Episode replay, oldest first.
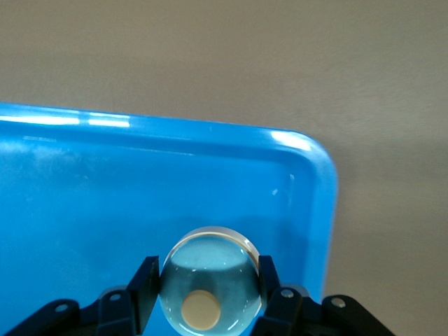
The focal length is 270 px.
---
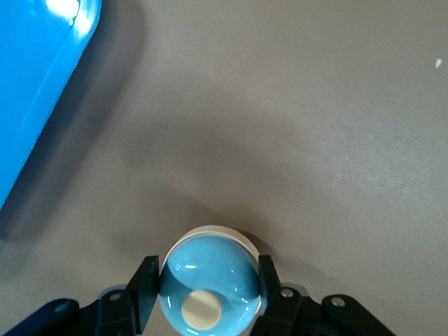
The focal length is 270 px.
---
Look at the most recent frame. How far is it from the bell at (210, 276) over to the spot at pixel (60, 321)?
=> Roughly 6.5 centimeters.
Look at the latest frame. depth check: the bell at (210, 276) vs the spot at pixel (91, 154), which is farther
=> The spot at pixel (91, 154).
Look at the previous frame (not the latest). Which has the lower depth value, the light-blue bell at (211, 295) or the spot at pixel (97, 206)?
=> The light-blue bell at (211, 295).
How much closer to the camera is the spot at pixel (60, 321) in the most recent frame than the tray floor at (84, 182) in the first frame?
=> 11.9 centimeters.
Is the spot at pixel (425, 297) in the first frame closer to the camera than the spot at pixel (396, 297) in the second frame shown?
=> No.
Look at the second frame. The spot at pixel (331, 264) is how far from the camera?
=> Roughly 17.8 centimeters.
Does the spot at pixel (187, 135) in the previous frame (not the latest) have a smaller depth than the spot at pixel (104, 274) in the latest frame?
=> Yes.
